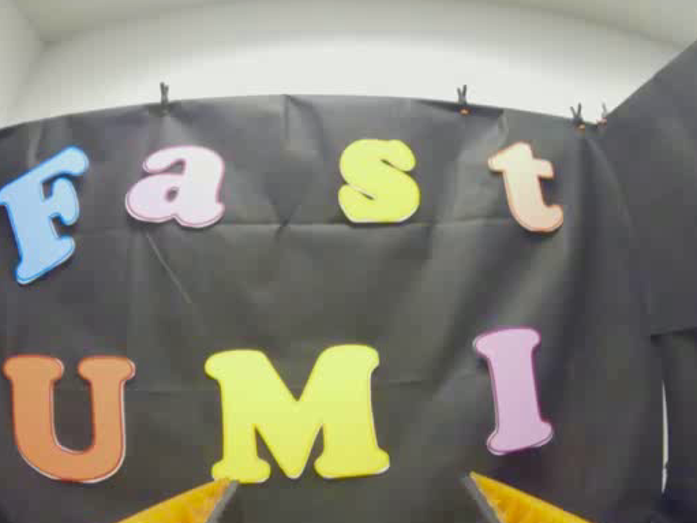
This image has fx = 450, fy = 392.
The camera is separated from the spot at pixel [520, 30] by 152.6 centimetres.
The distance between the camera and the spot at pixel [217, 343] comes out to 84.2 centimetres.
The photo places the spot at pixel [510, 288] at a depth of 96.4 centimetres.
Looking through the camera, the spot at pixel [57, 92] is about 120.2 centimetres away.
